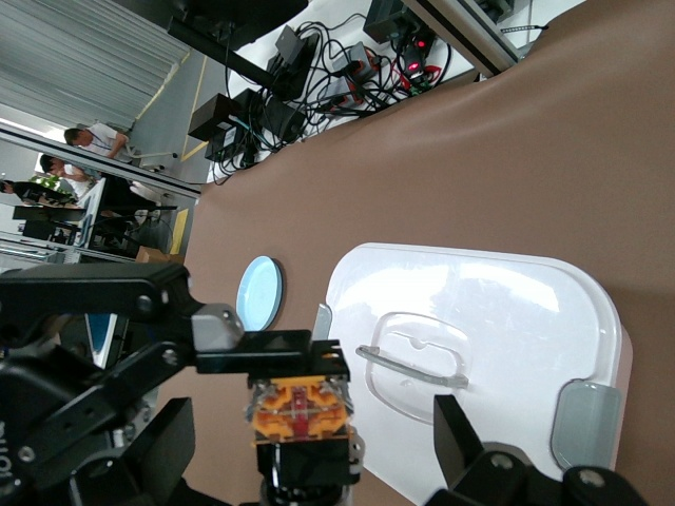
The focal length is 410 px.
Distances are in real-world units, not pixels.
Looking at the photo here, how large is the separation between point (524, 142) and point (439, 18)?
19.1 centimetres

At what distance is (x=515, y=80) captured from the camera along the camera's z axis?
1.846 ft

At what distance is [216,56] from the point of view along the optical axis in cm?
104.4

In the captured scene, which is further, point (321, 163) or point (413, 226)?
point (321, 163)

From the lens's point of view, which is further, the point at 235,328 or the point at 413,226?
the point at 413,226

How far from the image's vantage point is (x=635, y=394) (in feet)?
1.268

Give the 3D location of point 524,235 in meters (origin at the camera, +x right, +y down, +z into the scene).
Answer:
(0.230, -0.024, 0.508)

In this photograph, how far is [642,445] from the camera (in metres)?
0.374

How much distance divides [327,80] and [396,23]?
0.249m

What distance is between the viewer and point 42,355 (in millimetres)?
161

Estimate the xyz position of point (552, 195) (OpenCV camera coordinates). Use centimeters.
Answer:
(25.7, -7.2, 49.2)

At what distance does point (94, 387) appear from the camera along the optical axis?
0.155 meters

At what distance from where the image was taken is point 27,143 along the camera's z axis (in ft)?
3.868

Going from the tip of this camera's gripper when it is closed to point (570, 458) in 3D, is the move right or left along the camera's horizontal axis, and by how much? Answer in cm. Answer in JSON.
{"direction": "right", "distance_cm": 17.0}

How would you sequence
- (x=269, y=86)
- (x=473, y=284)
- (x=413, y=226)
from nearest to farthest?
(x=473, y=284), (x=413, y=226), (x=269, y=86)

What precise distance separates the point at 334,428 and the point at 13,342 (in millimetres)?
130

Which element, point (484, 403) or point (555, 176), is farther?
point (555, 176)

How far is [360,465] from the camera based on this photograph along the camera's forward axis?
15.1cm

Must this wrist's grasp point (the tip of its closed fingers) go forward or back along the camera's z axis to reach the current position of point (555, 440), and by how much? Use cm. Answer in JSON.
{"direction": "forward", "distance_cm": 12.5}

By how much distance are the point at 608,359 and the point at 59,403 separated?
1.055ft

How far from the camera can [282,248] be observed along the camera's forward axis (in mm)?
960

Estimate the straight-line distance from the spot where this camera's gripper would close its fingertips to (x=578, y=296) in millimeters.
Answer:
236

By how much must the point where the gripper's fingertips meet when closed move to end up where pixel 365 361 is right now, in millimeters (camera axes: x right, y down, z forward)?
(39, 58, 289)

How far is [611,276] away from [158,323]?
44.4cm

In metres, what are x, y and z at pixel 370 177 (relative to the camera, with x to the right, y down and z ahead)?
(0.057, -0.145, 0.766)

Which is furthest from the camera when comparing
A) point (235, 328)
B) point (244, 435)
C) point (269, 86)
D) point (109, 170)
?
point (109, 170)

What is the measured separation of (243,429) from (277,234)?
45.4cm
